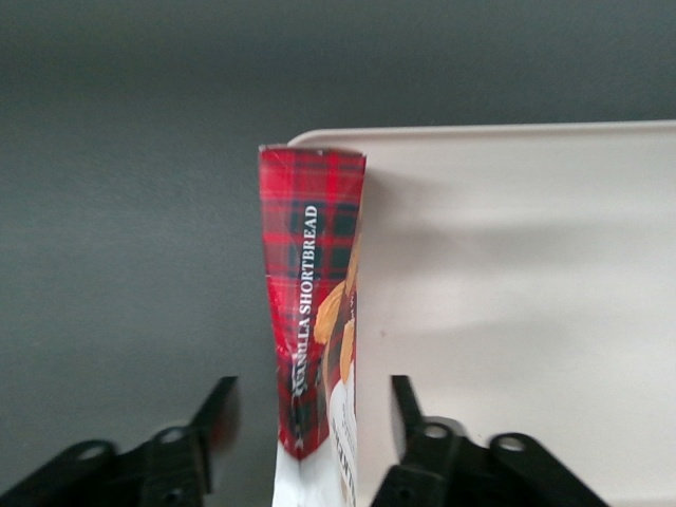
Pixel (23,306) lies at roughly 0.262 m from the camera.
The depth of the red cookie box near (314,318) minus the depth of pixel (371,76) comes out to -0.094 m.
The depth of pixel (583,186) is 0.258 m.
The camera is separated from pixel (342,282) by 0.157 m.
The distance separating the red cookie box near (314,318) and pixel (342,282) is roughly 0.017 m.
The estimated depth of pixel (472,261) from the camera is 0.263 m.
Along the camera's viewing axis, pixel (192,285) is 0.263 m out.
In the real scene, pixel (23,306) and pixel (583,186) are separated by 0.366 m, point to point.
